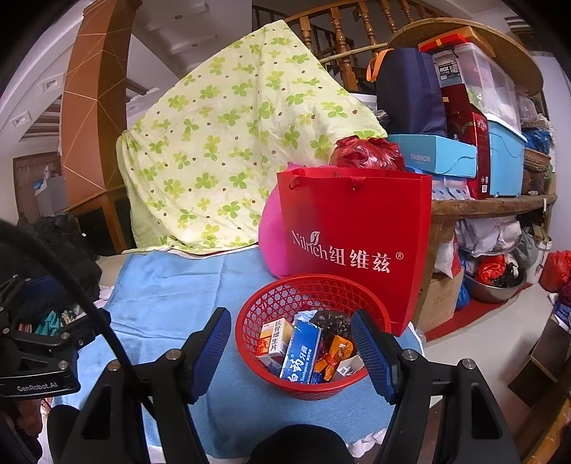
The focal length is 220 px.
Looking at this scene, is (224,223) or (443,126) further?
(224,223)

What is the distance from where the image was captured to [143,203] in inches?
42.53

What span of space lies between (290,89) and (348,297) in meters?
0.89

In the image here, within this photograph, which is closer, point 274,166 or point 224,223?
point 274,166

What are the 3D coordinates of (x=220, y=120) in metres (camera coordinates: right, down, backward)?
(-0.382, -0.726, -1.013)

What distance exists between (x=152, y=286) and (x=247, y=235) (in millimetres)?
520

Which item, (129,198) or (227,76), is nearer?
(227,76)

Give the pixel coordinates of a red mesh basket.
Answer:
[311,289]

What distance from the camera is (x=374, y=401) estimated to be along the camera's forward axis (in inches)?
11.70

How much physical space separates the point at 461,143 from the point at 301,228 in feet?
1.81

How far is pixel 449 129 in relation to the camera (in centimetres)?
53.8

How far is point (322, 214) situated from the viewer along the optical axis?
0.40 meters

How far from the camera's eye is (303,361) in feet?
0.86

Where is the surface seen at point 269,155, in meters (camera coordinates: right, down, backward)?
(-0.091, -0.435, -0.925)

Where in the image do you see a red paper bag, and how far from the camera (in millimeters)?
(357,228), 364 millimeters

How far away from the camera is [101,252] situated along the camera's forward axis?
38.77 inches

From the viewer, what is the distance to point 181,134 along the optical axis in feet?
3.30

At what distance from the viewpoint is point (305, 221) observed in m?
0.45

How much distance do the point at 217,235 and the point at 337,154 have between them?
28.46 inches
